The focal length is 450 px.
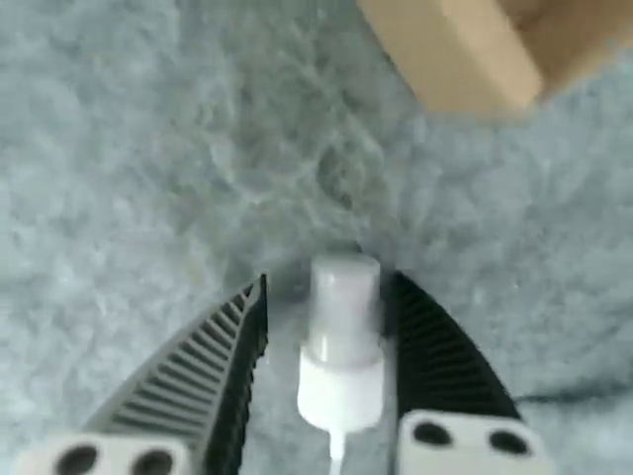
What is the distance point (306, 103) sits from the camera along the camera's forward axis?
112 millimetres

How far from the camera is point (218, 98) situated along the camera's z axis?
0.364 feet

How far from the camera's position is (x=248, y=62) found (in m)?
0.109

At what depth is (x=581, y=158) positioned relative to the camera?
0.119 metres

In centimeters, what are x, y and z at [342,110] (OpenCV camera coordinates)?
(0.7, -3.3, 11.3)

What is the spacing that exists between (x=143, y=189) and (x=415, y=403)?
8.5cm

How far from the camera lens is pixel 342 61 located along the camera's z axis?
0.110 metres

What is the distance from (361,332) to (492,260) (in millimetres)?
44

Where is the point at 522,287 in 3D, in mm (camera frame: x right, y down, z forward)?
(60, 13, 129)

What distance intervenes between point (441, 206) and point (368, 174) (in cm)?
2.2

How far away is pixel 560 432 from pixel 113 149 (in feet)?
0.515

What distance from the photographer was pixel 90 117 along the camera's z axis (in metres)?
0.111

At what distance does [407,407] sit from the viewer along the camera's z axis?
85mm

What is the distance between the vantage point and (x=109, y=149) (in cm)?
11.4
